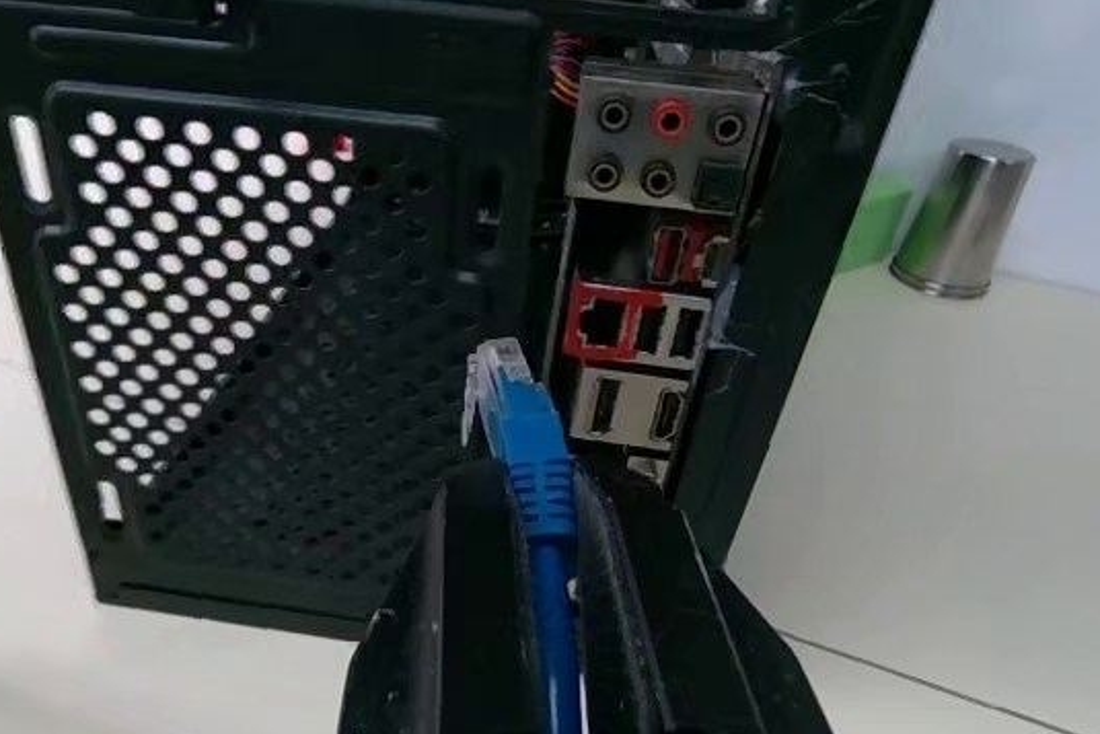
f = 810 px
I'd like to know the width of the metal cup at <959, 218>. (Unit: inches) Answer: The metal cup at <959, 218>: about 1.9 inches.
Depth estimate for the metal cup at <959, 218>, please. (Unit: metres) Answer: Depth: 0.476 metres.
